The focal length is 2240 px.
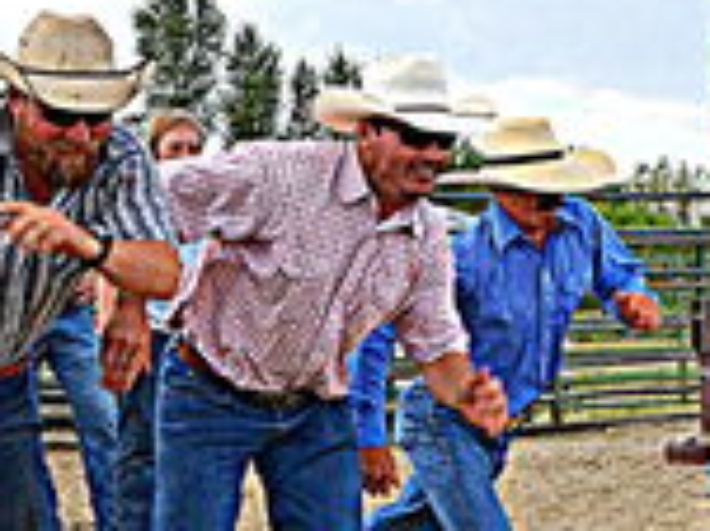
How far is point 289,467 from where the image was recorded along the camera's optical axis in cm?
526

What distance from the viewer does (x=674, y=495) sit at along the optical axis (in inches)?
440

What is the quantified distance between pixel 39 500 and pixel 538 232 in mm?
1810

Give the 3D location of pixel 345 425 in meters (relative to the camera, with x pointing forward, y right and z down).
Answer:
(5.32, -0.02, 0.38)

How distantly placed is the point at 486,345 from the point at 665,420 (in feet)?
33.3

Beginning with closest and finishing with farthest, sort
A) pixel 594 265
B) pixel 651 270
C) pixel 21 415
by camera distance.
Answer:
pixel 21 415
pixel 594 265
pixel 651 270

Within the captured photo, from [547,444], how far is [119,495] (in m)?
7.36

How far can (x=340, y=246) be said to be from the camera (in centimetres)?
519

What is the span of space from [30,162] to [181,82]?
1834 centimetres

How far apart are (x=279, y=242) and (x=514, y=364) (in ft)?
4.40

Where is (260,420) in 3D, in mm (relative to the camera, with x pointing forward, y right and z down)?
(5193, -210, 355)

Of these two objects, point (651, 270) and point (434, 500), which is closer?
point (434, 500)

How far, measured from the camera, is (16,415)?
502 centimetres

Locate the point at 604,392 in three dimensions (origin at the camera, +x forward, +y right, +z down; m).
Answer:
(15.76, 1.76, 0.90)

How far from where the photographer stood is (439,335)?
552 cm

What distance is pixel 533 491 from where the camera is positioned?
38.4ft

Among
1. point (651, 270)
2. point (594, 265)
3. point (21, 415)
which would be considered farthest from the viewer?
point (651, 270)

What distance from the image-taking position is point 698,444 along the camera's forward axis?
13.0m

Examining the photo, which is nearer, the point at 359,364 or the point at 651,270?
the point at 359,364

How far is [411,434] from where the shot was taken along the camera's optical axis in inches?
231

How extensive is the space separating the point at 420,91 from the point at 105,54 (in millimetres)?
825

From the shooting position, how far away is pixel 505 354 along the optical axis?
6.28 meters
